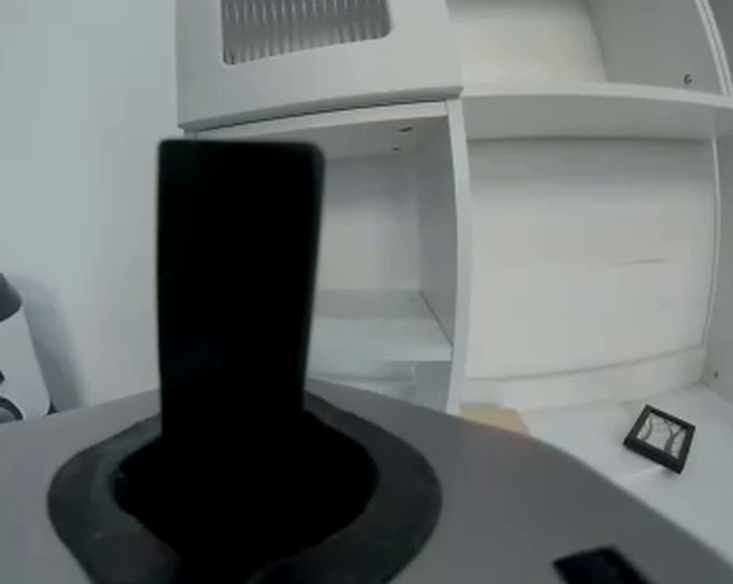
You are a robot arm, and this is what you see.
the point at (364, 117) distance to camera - 28.4 cm
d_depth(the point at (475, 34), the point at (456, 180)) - 15.2 cm
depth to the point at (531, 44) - 45.5 cm
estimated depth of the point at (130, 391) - 66.0 cm
